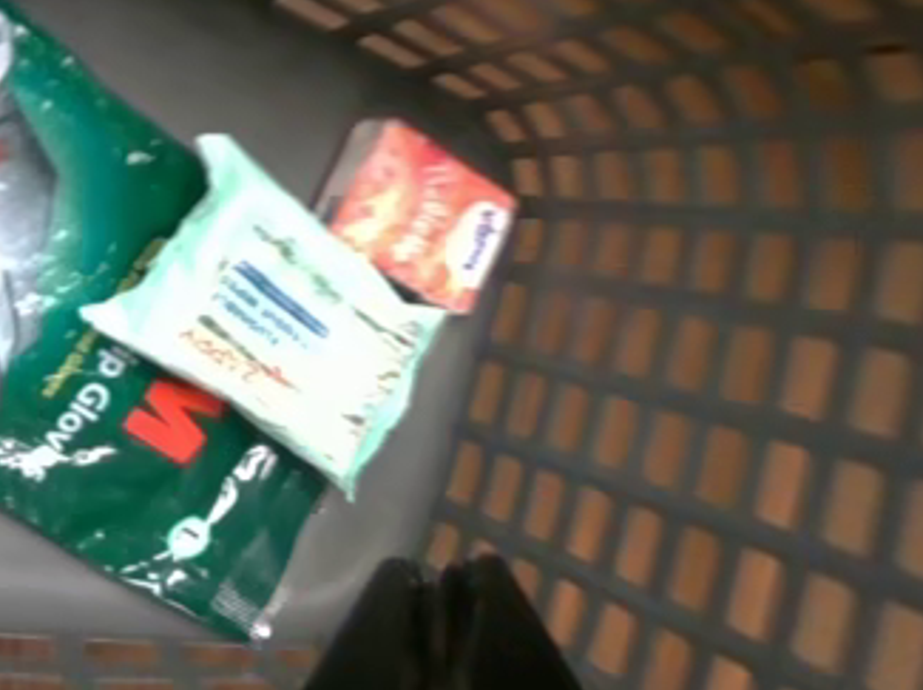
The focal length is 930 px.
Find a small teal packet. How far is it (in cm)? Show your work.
Pixel: (265, 313)
Edge pixels: (221, 396), (331, 234)
Span in pixels = √((331 − 221)² + (396 − 234)²) = 196 px
Actual span ≈ 6.7 cm
Distance = focal length × actual span ÷ span in pixels = 930 × 6.7 ÷ 196 = 31.8 cm
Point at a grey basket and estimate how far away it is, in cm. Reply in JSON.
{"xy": [790, 1], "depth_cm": 24.4}
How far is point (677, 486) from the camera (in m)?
0.319
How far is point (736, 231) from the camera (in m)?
0.318
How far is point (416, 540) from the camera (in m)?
0.396
